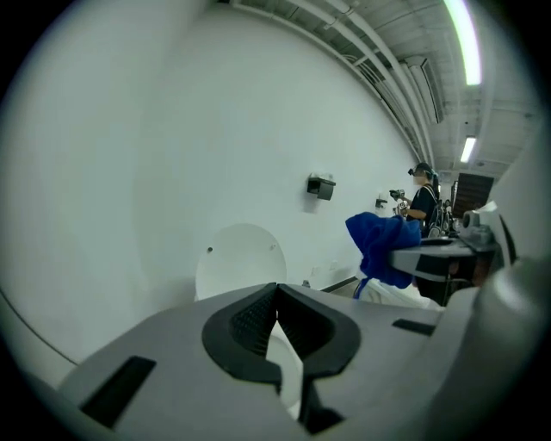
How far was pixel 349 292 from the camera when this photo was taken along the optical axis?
1330mm

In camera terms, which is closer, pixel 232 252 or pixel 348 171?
pixel 232 252

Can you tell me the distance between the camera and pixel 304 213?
0.92 m

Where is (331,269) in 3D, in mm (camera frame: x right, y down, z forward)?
(559, 495, 1207)

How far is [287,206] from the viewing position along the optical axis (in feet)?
2.80

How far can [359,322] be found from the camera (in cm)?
4.2

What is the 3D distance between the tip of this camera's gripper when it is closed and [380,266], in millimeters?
119

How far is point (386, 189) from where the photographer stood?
4.729 ft

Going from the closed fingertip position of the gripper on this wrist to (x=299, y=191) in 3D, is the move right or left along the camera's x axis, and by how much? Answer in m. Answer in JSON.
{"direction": "right", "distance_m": 0.153}

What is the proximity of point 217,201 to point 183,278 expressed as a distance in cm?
52.4

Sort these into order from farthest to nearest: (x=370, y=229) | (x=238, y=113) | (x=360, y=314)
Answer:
(x=238, y=113) → (x=370, y=229) → (x=360, y=314)

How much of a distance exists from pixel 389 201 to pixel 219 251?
7.194ft

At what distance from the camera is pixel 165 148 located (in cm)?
49.7

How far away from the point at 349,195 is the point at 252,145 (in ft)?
3.07

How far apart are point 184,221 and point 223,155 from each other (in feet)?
1.36

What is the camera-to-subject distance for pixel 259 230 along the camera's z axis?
512 mm

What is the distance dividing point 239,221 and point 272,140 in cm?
53.0

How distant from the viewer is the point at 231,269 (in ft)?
1.55

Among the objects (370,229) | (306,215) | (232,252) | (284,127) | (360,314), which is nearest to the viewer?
(360,314)

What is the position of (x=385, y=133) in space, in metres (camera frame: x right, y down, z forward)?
(1.489, -1.185, 1.251)

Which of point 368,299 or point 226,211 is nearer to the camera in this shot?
point 226,211

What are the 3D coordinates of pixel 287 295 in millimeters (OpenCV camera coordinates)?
(9, 54, 86)

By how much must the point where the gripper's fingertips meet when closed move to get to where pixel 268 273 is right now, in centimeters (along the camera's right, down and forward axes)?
(-4.0, 17.7, 42.7)

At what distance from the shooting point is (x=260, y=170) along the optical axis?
2.402 ft

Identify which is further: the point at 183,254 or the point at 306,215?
the point at 306,215

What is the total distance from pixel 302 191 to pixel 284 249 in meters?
0.43

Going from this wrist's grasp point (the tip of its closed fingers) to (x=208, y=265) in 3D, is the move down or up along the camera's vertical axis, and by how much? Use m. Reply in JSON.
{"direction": "down", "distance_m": 0.111}
